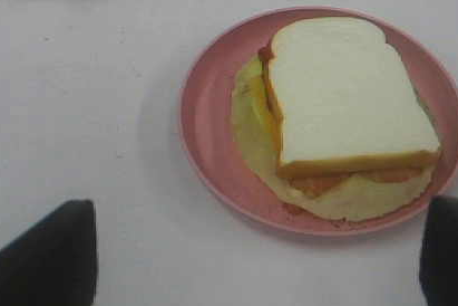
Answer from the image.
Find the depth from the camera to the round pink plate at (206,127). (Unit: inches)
16.6
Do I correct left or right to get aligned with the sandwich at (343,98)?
right
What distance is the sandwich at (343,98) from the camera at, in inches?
15.1
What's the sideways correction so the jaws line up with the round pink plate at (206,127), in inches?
left 1.4
